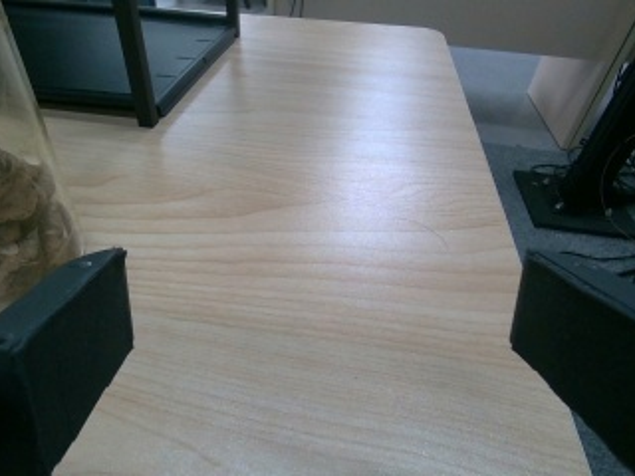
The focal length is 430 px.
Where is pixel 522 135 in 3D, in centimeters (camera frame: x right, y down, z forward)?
(81.1, -40.7, 177.3)

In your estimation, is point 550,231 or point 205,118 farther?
point 550,231

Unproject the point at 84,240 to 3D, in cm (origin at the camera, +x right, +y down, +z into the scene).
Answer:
(-10.2, 0.1, 18.1)

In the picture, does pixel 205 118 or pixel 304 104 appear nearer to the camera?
pixel 205 118

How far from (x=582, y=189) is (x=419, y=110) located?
48.88 inches

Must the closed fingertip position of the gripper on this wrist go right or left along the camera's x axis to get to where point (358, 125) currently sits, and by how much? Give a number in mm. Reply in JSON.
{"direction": "right", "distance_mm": 26}

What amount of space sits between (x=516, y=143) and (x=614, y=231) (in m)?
0.547

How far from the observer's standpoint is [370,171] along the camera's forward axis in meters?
0.243

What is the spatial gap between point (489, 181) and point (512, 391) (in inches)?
5.13

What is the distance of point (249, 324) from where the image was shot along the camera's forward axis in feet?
0.518

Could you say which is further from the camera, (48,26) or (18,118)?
(48,26)

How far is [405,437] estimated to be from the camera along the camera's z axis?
132 mm

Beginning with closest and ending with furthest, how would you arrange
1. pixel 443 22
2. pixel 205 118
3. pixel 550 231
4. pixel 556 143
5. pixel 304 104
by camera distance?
1. pixel 205 118
2. pixel 304 104
3. pixel 550 231
4. pixel 443 22
5. pixel 556 143

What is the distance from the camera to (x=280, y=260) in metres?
0.184

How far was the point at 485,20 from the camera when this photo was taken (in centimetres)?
144.7

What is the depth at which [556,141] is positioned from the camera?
1.761 m

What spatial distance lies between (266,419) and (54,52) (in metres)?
0.340

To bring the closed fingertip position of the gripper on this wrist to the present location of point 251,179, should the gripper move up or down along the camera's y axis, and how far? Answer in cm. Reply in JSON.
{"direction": "up", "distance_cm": 3.8}

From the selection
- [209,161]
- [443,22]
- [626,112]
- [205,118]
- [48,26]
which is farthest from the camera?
[443,22]

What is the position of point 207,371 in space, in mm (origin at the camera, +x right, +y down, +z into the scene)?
(-37, 45, 142)

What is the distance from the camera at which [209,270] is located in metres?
0.177

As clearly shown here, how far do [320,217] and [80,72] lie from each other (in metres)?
0.224

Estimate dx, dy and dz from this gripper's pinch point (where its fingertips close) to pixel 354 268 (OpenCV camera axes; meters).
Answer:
(0.015, 0.007, 0.072)

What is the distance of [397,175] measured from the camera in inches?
9.55

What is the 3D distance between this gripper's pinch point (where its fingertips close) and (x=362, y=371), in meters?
0.054

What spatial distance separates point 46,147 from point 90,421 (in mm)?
93

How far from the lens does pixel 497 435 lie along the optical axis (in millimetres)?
135
